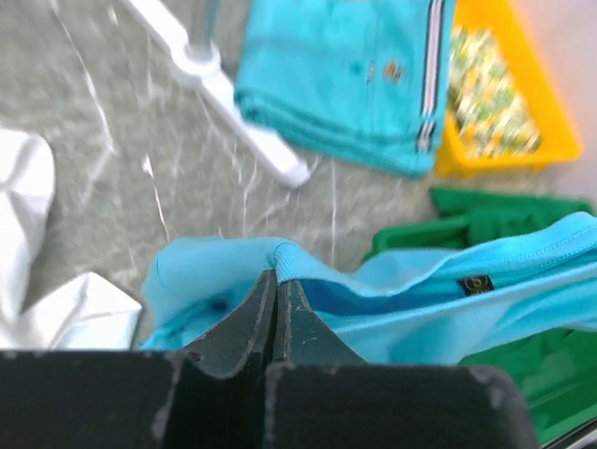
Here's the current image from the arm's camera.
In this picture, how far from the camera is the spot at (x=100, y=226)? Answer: Approximately 390 millimeters
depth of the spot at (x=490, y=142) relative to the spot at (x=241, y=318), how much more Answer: Approximately 492 millimeters
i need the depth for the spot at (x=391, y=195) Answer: Approximately 530 millimeters
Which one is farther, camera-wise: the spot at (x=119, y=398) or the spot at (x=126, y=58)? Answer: The spot at (x=126, y=58)
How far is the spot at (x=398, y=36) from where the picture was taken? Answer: Approximately 538 millimeters
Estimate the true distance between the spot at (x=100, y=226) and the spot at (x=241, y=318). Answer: Approximately 340 millimeters
